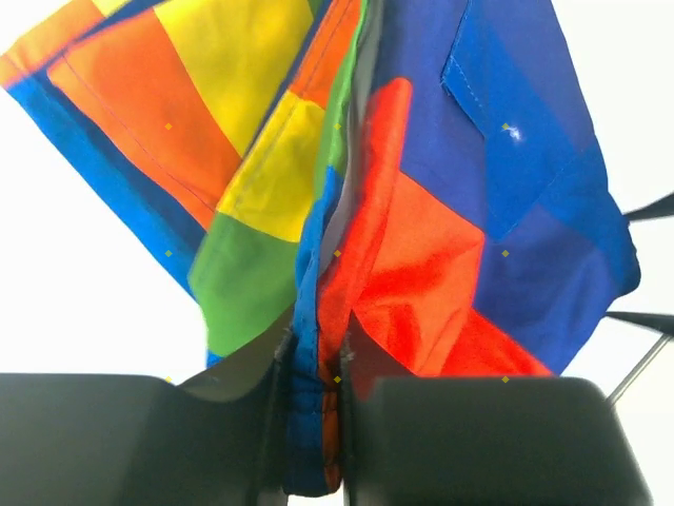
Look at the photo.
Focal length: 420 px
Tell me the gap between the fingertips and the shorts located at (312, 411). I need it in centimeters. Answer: My estimate: 5.6 centimeters.
